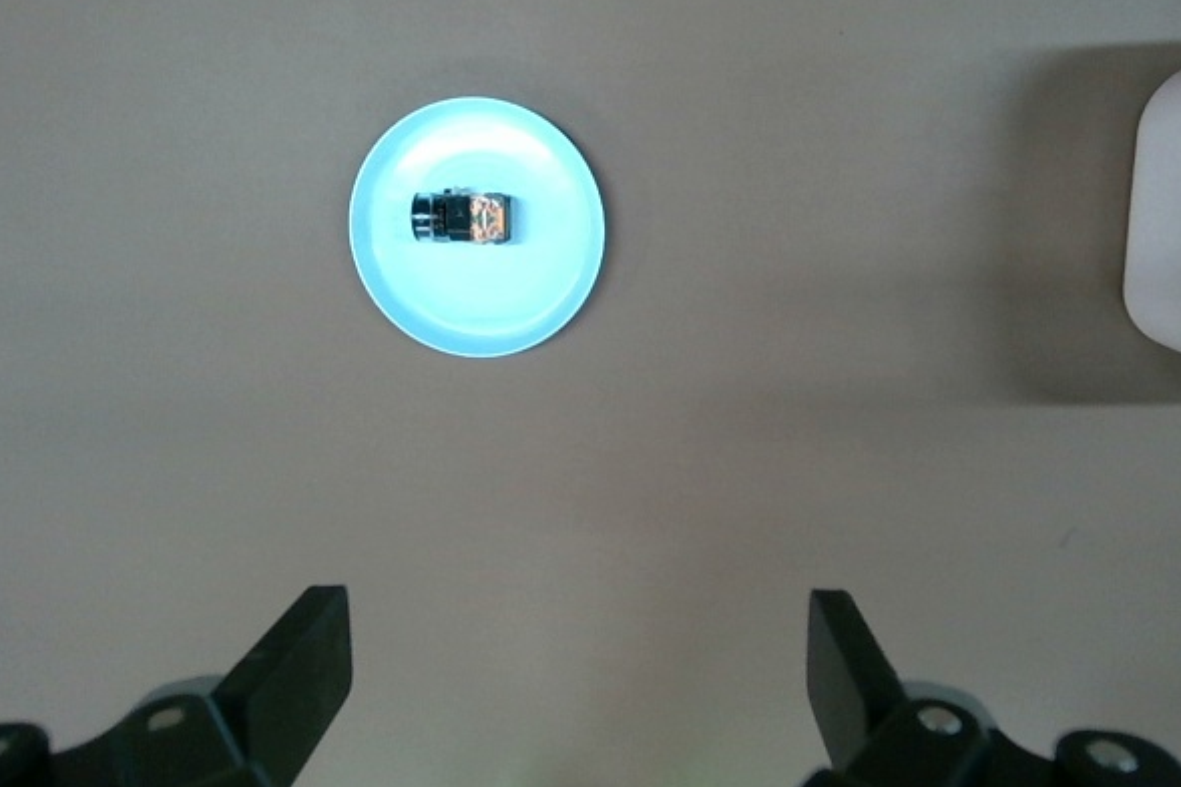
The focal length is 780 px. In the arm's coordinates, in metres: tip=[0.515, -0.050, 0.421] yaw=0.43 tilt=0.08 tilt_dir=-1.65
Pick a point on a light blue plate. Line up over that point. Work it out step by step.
Light blue plate: at (468, 300)
Going straight down, the gripper lands at: (636, 333)
Gap right in the image ≈ -0.124 m
Gap up in the image ≈ 0.027 m
Image right, in the arm's axes = (cos(yaw), sin(yaw)) = (cos(0.43), sin(0.43)) = (0.909, 0.417)
Image up, in the arm's axes = (-sin(yaw), cos(yaw)) = (-0.417, 0.909)
Move = gap right × image right + gap up × image up = -0.124 × (0.909, 0.417) + 0.027 × (-0.417, 0.909) = (-0.124, -0.027) m
Goal = tip + move = (0.515, -0.050) + (-0.124, -0.027) = (0.391, -0.077) m
Distance to move = √((-0.124)² + (-0.027)²) = 0.127 m
Lined up to begin with (within 0.02 m)? 0.127 ≥ 0.02, so no
